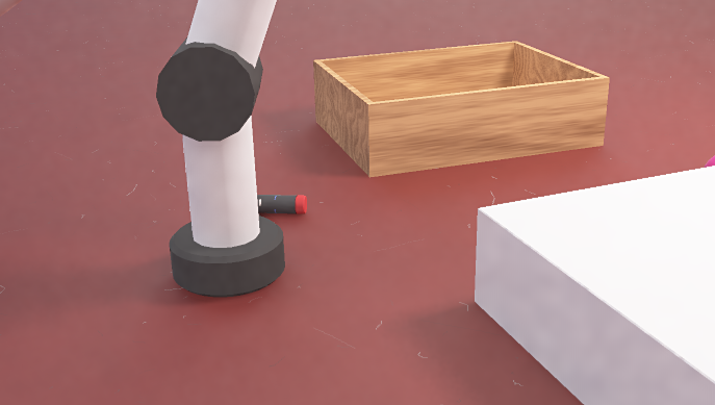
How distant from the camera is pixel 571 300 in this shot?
503 mm

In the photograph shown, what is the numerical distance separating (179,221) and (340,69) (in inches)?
13.92

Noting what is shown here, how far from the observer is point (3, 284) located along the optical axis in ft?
2.200

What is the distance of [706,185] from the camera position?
628 millimetres

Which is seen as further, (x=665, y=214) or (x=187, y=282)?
(x=187, y=282)

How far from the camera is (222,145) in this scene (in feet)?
2.011

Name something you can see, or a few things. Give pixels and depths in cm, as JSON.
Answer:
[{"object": "marker", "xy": [282, 204], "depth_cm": 78.2}, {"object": "bin", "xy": [457, 116], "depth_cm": 88.2}]

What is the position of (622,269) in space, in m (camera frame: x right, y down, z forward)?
(0.161, 0.040, 0.507)

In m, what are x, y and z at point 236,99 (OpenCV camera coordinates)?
(-0.085, -0.073, 0.588)

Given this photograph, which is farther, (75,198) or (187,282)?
(75,198)

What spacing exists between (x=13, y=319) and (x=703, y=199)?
1.687 feet

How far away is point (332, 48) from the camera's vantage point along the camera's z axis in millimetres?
1471

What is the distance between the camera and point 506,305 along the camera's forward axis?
0.582 metres

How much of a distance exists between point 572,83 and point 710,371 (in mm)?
551

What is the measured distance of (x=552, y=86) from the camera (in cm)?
90.5

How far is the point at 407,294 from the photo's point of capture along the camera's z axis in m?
0.642

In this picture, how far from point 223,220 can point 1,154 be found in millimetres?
467

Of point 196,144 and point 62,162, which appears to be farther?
point 62,162
